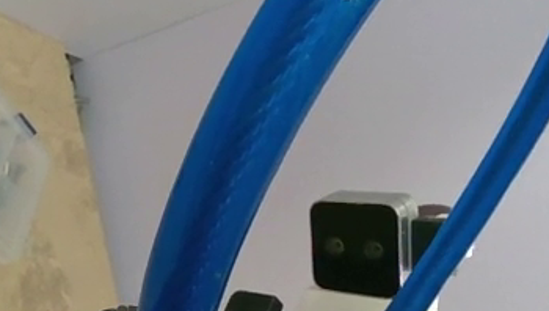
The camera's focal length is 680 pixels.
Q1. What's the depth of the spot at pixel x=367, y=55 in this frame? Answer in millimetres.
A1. Relative to the camera, the spot at pixel x=367, y=55 sits at a depth of 789 millimetres.

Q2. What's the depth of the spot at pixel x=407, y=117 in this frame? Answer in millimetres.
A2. Relative to the camera, the spot at pixel x=407, y=117 sits at a depth of 767 millimetres.

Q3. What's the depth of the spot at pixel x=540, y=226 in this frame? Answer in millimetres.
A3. Relative to the camera, the spot at pixel x=540, y=226 sits at a depth of 714 millimetres.

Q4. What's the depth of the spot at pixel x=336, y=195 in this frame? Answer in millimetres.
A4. Relative to the camera, the spot at pixel x=336, y=195 sits at a depth of 302 millimetres.

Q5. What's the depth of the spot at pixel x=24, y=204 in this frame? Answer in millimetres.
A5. Relative to the camera, the spot at pixel x=24, y=204 sits at a depth of 575 millimetres.

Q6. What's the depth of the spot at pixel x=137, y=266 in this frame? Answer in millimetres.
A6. Relative to the camera, the spot at pixel x=137, y=266 sits at a depth of 827 millimetres.

